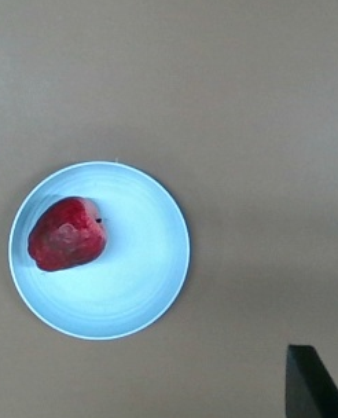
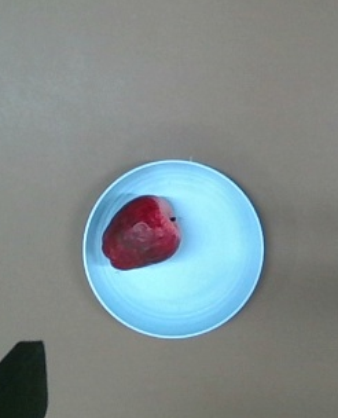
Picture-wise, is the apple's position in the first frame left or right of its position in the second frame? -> left
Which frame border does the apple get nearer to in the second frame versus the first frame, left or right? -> right
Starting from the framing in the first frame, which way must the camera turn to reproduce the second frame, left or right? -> left
